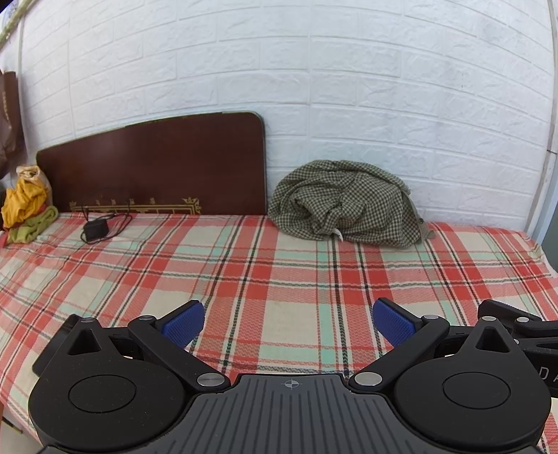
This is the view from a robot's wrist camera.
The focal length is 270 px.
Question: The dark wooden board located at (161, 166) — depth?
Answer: 61.3 cm

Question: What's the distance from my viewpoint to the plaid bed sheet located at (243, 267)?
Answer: 47.2 cm

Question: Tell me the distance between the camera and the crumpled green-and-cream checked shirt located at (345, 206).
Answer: 47.7 cm

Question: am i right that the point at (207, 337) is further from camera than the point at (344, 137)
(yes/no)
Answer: No

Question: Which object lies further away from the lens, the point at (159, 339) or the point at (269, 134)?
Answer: The point at (269, 134)

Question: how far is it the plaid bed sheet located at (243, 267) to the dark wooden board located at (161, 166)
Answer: 34.7 cm

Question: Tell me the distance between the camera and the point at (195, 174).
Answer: 61.5 cm

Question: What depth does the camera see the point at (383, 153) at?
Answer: 55.5 cm

